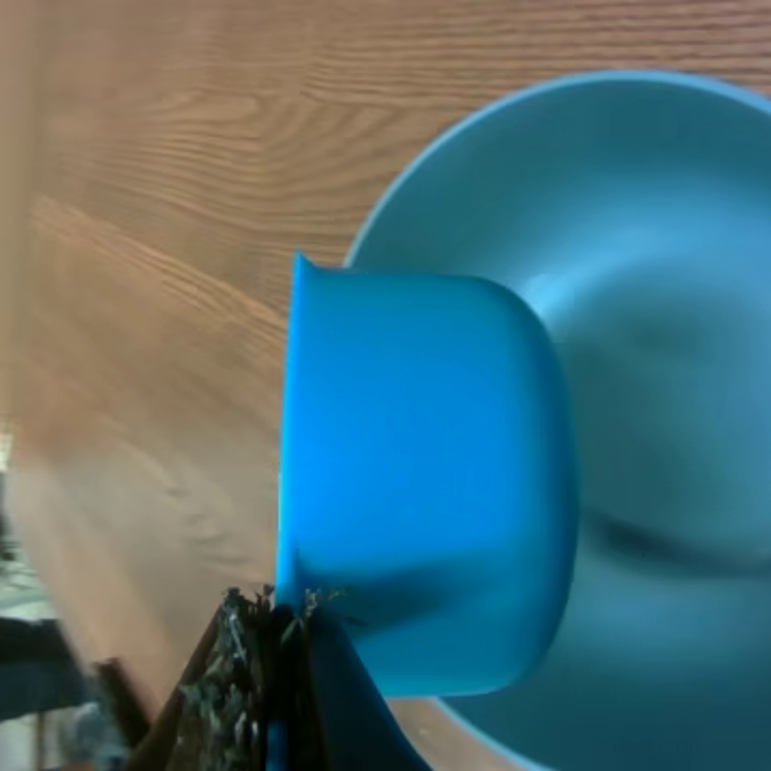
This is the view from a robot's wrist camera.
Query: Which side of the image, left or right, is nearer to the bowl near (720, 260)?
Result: right
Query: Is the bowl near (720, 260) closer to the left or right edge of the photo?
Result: right
